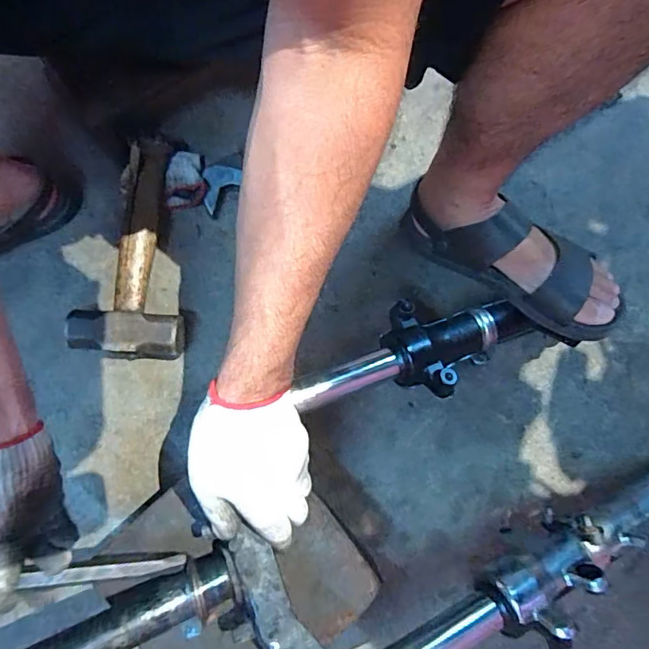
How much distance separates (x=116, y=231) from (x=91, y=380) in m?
0.186

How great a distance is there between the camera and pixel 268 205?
0.968 ft

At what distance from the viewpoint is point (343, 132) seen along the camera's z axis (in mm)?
262

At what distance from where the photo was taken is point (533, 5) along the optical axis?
0.813ft

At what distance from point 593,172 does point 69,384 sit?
0.729 meters

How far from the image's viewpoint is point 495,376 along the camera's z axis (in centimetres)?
60.9

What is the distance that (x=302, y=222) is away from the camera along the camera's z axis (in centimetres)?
29.1

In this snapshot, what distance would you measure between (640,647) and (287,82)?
2.215 feet

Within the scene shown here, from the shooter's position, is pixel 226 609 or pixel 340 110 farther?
pixel 226 609

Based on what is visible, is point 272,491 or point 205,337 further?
point 205,337

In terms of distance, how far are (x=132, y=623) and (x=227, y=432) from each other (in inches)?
6.31

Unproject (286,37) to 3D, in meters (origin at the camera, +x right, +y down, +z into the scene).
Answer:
(-0.021, -0.157, 0.257)

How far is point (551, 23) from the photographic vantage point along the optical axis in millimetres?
245

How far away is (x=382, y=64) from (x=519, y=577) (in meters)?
0.440

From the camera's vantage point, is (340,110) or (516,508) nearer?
(340,110)

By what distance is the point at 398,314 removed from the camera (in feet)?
1.677

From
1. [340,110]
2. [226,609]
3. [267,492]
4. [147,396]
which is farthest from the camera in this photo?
[147,396]

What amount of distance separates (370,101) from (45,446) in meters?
0.345

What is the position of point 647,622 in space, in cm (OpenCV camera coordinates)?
(35.3, 32.3, 57.2)

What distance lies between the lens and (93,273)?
23.80 inches

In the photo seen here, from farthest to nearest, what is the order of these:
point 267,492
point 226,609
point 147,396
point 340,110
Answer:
point 147,396 > point 226,609 > point 267,492 > point 340,110

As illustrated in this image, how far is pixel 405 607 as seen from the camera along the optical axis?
565 mm

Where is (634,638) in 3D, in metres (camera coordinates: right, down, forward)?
(0.336, 0.338, 0.569)
